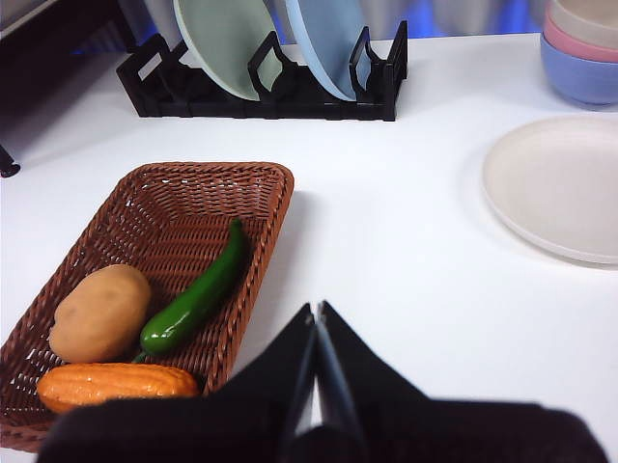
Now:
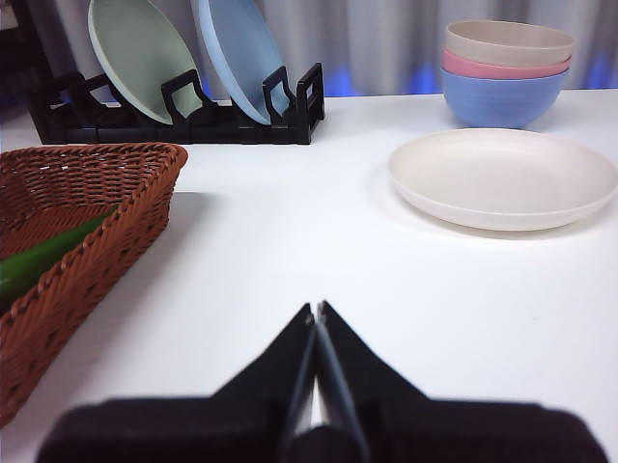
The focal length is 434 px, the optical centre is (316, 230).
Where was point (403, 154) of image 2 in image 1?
[495, 152]
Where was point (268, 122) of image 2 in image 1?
[354, 99]
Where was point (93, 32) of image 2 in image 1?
[181, 22]
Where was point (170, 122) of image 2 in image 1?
[257, 98]
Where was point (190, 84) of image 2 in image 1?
[271, 49]
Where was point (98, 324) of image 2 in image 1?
[247, 346]
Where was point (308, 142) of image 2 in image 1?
[393, 118]
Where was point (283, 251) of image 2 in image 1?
[384, 271]
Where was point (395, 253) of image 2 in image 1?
[487, 279]
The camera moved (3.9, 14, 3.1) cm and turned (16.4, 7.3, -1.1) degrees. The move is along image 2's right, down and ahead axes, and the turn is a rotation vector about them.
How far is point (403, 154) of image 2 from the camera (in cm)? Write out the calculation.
Match in image 1: (495, 152)
Lens distortion: small
With the camera's turn undone = (495, 152) rotated by (-16.4, -7.3, 1.1) degrees = (432, 281)
Shift in y = 281 - 154 = 127 px
Pixels from centre = 281 - 230 = 51 px
Depth = (focal length * move down - pixels from centre * move ahead) / shift = (434 * 14 - 51 * 3.1) / 127 = (6076 - 158.1) / 127 = 5917.9 / 127 = 46.6 cm
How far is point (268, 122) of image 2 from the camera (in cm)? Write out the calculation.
Match in image 1: (354, 99)
Lens distortion: small
With the camera's turn undone = (354, 99) rotated by (-16.4, -7.3, 1.1) degrees = (299, 228)
Shift in y = 228 - 122 = 106 px
Pixels from centre = 228 - 230 = -2 px
Depth = (focal length * move down - pixels from centre * move ahead) / shift = (434 * 14 - (-2) * 3.1) / 106 = (6076 - (-6.2)) / 106 = 6082.2 / 106 = 57.4 cm
